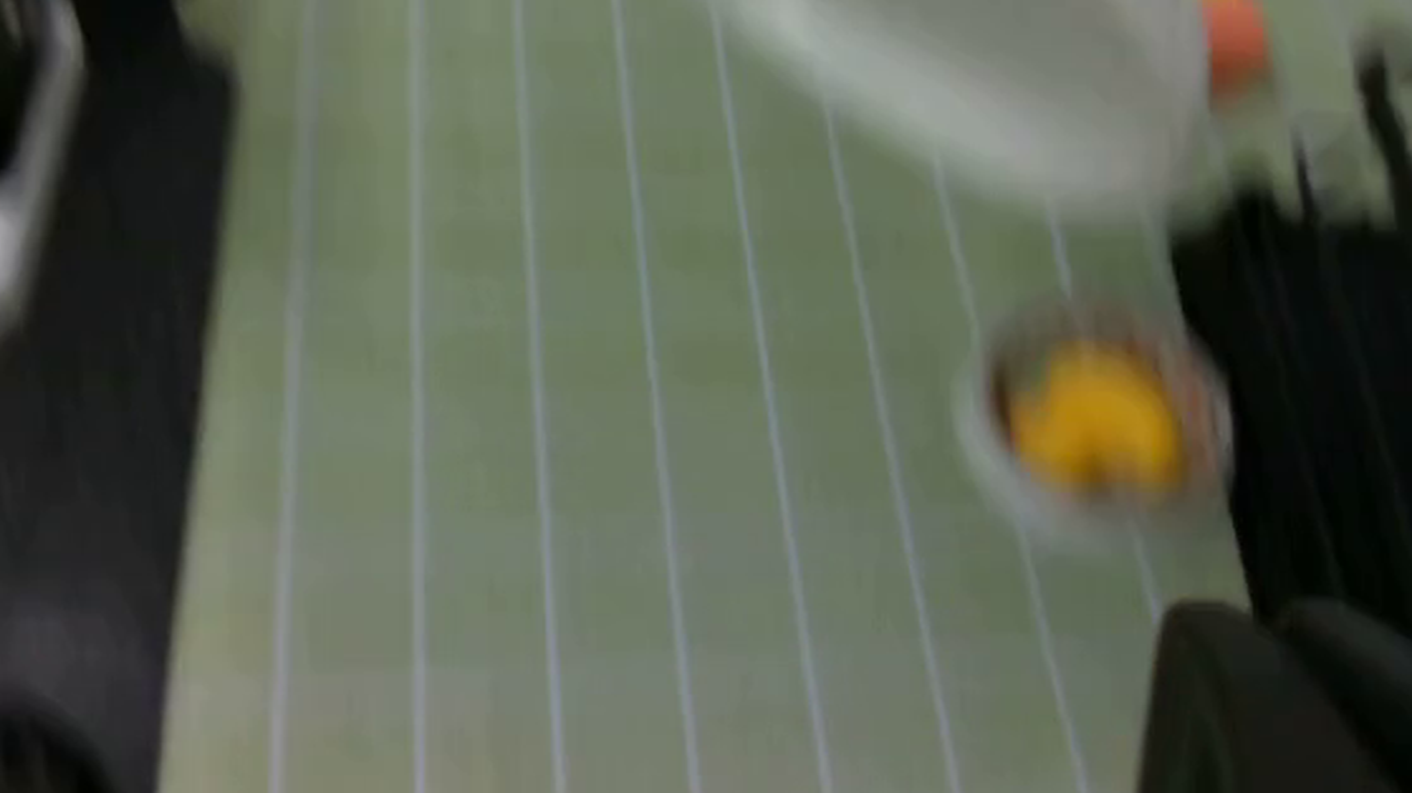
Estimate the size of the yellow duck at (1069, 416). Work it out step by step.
Physical size ≈ 5.5 cm
Edge pixels: (1008, 415), (1175, 420)
Apparent size = √((1175 − 1008)² + (420 − 415)²) = 167 px
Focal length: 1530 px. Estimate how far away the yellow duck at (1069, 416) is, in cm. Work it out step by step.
Distance = focal length × physical size / apparent size = 1530 × 5.5 / 167 = 50.4 cm
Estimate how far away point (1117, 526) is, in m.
0.501
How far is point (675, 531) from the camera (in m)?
0.477
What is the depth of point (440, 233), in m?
0.515
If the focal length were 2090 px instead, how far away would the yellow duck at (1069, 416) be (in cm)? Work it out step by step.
Distance = focal length × physical size / apparent size = 2090 × 5.5 / 167 = 68.8 cm
